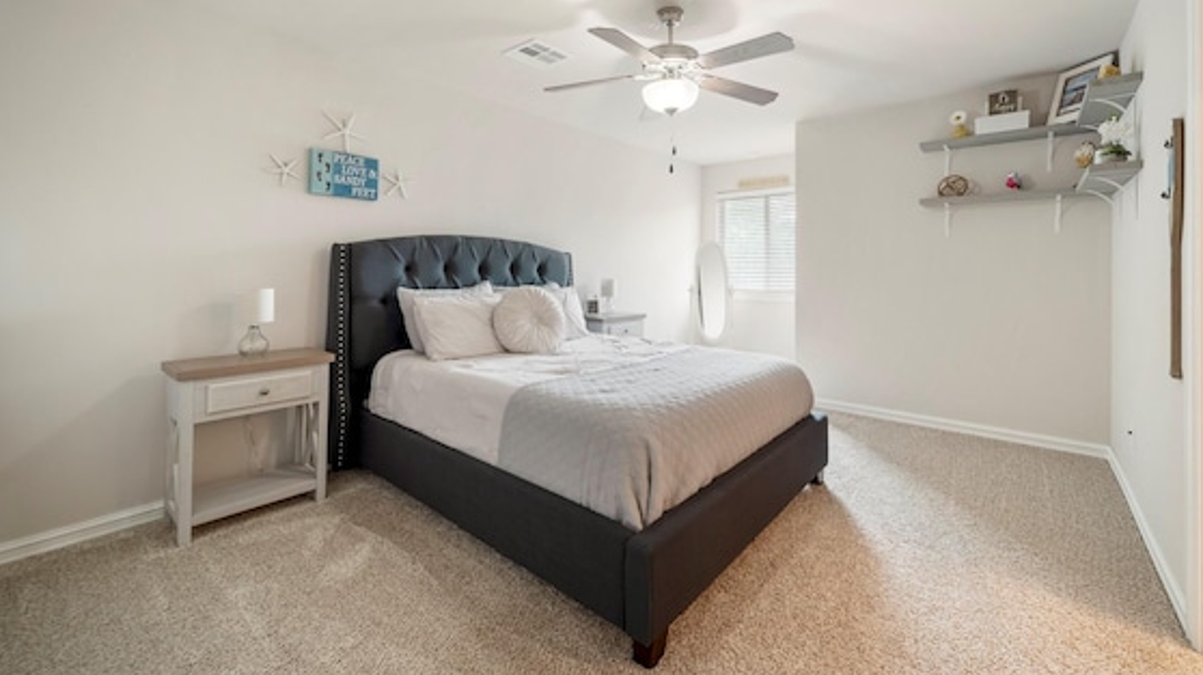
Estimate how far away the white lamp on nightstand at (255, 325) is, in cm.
254.5
